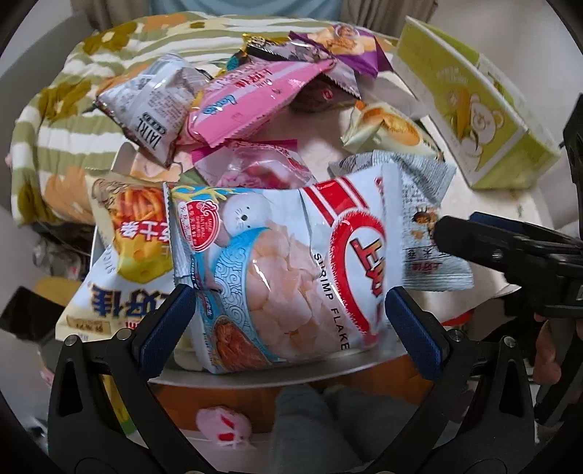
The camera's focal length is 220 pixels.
- the spot at pixel (460, 253) range from camera: 8 centimeters.
- the spot at pixel (434, 271) camera range: 12 centimeters.
- the spot at pixel (372, 271) observed depth: 10 centimeters.
- range the spot at pixel (372, 271) to the spot at pixel (460, 253): 5 centimeters.
